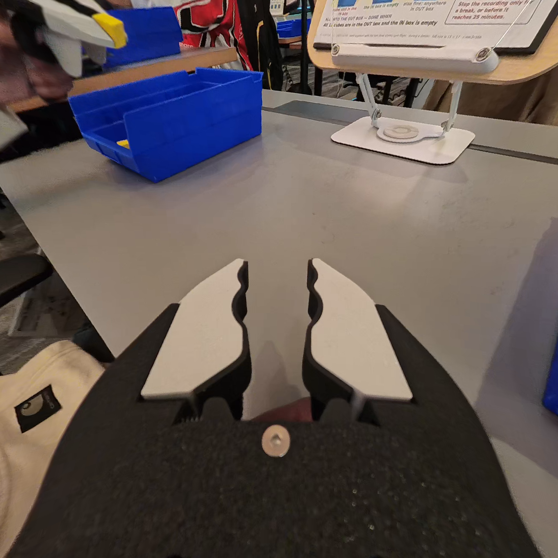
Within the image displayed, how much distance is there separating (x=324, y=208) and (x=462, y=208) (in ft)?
0.569

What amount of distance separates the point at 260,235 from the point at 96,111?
0.438 m

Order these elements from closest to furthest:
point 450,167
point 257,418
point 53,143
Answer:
point 257,418 → point 450,167 → point 53,143

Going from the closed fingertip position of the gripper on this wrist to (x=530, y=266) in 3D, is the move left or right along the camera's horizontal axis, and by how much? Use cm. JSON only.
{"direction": "right", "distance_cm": 24.6}

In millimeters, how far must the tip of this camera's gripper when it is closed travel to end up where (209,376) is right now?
88

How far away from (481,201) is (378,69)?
0.236 meters

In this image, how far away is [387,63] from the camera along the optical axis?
1.049 ft

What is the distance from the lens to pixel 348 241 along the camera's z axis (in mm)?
271

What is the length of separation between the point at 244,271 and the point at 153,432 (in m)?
0.078

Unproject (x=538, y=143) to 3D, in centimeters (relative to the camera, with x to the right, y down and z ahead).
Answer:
(44.2, -23.2, 40.0)

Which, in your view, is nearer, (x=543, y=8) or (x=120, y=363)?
(x=120, y=363)

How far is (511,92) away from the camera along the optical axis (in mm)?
1180

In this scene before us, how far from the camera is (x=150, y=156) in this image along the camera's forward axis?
0.365m

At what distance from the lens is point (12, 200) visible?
15.46 inches

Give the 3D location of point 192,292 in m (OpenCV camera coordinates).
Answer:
(-0.036, 0.006, 0.098)

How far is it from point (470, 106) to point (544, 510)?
1.841 metres

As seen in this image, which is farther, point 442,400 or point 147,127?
point 147,127

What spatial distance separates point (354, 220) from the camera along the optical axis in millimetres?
298

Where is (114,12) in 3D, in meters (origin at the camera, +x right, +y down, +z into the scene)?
(-0.434, -0.704, 0.618)

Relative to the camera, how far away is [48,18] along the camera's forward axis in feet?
0.758

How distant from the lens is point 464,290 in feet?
0.711

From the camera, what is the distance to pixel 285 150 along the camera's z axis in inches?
17.79

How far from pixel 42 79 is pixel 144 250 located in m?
0.253

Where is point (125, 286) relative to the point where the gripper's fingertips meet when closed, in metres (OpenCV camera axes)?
(-0.163, 0.017, 0.106)

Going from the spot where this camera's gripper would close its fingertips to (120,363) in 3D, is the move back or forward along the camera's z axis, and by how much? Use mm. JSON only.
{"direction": "back", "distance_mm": 74}

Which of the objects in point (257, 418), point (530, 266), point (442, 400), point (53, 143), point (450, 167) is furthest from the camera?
point (53, 143)
